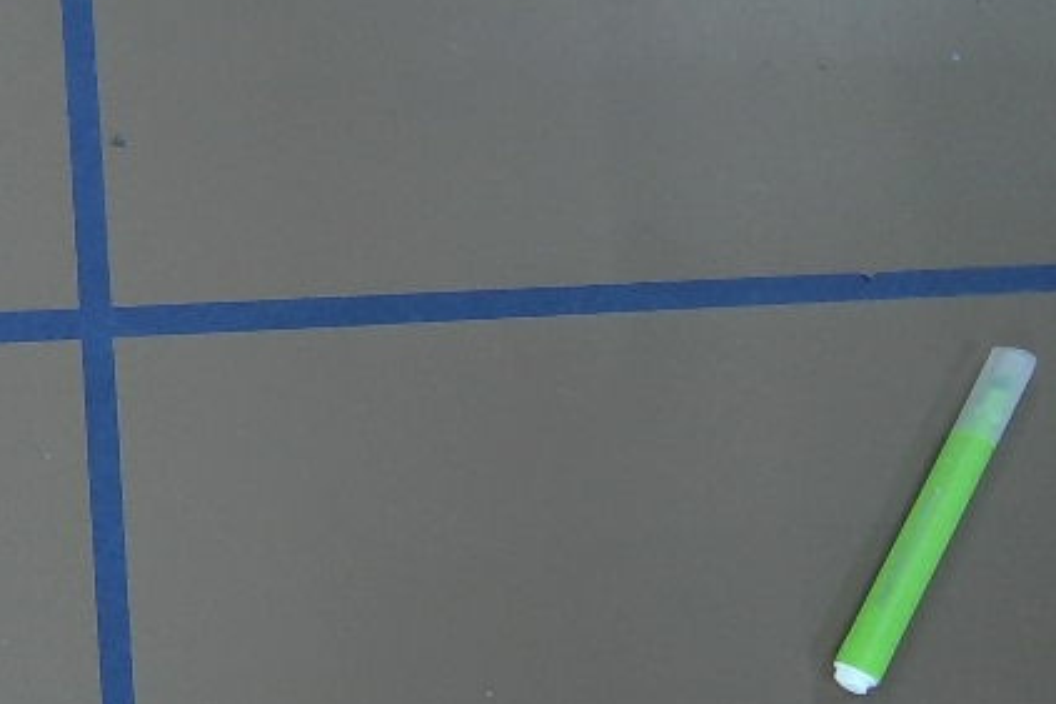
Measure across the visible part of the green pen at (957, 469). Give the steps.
Actual span ≈ 13.6 cm
Endpoints: (847, 690), (1017, 350)
Span in the image = √((1017 - 847)² + (690 - 350)²) = 380 px
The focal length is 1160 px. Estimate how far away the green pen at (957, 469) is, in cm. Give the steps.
Distance from the camera = focal length · actual span / span in the image = 1160 · 13.6 / 380 = 41.5 cm
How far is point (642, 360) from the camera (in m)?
0.399
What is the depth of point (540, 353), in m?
0.395
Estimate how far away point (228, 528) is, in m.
0.376
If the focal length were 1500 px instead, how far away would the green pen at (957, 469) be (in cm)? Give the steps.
Distance from the camera = focal length · actual span / span in the image = 1500 · 13.6 / 380 = 53.7 cm
